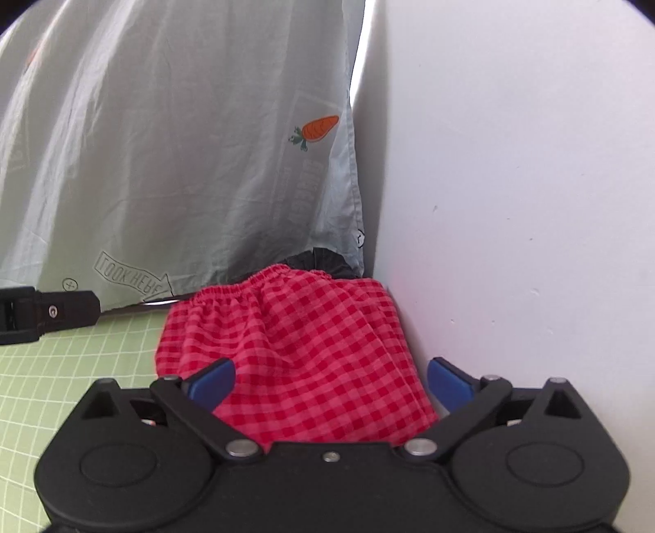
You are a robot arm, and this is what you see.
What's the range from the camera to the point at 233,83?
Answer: Depth: 11.2 inches.
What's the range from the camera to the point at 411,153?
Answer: Depth: 10.3 inches.
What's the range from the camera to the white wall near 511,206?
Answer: Depth: 6.2 inches.
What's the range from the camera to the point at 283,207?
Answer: Depth: 15.3 inches.
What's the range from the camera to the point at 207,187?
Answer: Depth: 13.6 inches.
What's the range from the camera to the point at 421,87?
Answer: Depth: 9.0 inches.
